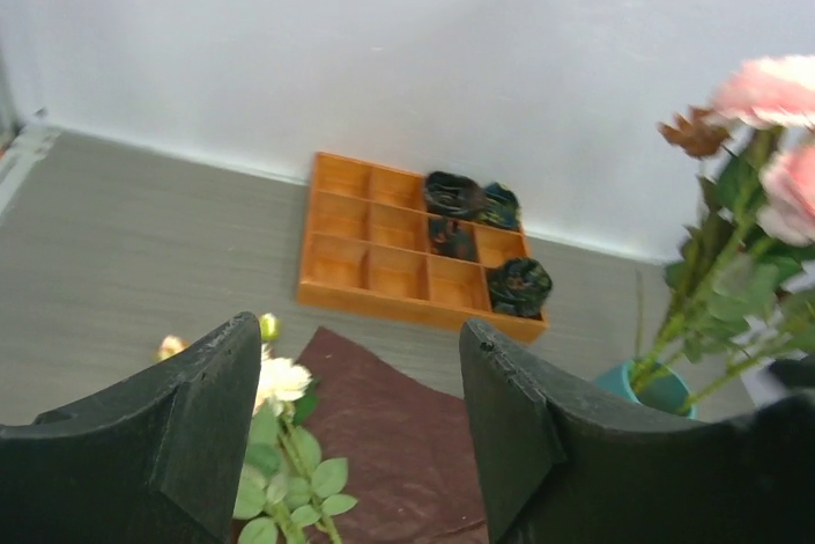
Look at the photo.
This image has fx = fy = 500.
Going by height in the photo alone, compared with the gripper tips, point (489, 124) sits higher.
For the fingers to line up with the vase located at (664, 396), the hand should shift 27.9 centimeters to the right.
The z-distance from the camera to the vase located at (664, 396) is 45.9 centimeters.
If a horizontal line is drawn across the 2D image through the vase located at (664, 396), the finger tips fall above it.
